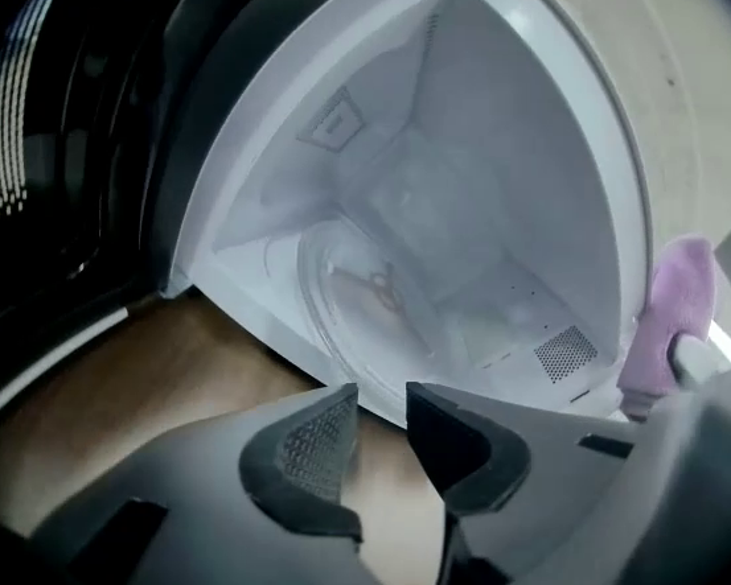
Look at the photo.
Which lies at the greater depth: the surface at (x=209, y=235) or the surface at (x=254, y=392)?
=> surface at (x=254, y=392)
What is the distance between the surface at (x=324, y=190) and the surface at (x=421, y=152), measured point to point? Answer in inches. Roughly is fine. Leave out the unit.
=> 6
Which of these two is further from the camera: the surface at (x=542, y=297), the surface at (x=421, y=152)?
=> surface at (x=421, y=152)
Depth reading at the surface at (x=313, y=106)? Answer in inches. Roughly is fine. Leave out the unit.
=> 4
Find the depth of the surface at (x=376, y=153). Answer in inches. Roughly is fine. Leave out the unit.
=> 10
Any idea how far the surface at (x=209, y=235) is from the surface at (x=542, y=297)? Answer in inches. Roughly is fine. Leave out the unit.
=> 13
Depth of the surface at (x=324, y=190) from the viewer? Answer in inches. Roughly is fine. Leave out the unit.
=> 10
